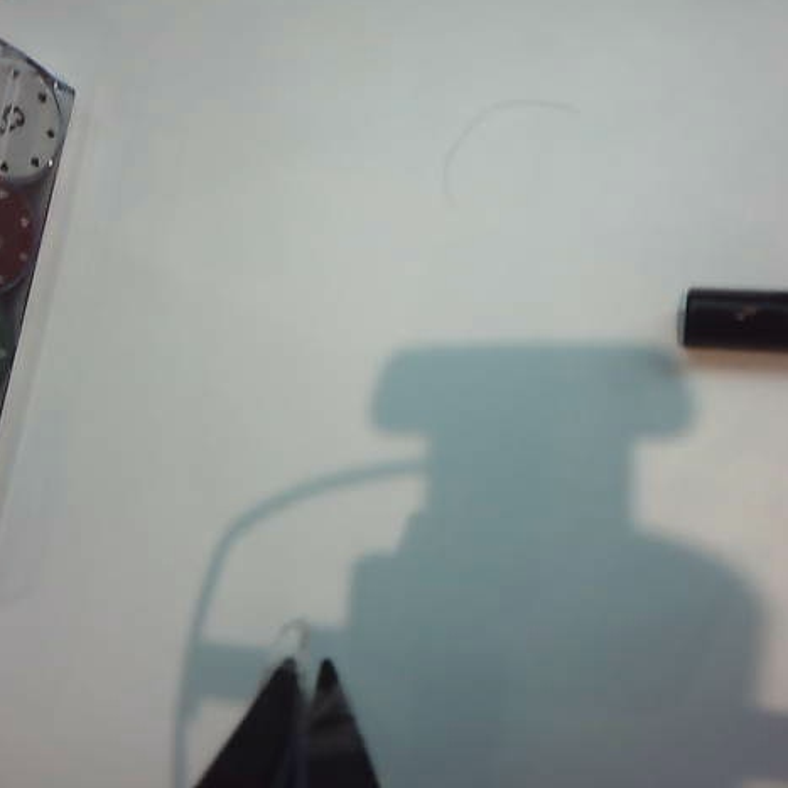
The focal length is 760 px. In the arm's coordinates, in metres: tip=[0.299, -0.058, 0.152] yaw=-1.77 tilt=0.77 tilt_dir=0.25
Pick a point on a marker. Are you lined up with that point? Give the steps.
Marker: pixel (756, 318)
Going straight down, the gripper lands at: (517, 602)
Offset right in the picture ≈ 0.060 m
Offset up in the picture ≈ 0.070 m
Picture right, in the arm's axes = (cos(yaw), sin(yaw)) = (cos(-1.77), sin(-1.77)) = (-0.198, -0.980)
Picture up, in the arm's axes = (-sin(yaw), cos(yaw)) = (0.980, -0.198)
Move = offset right × picture right + offset up × picture up = 0.060 × (-0.198, -0.980) + 0.070 × (0.980, -0.198) = (0.057, -0.073) m
New position = tip + move = (0.299, -0.058) + (0.057, -0.073) = (0.356, -0.131) m
Length of the move = √(0.057² + (-0.073)²) = 0.093 m
Lined up (within 0.02 m)? 0.093 ≥ 0.02, so no
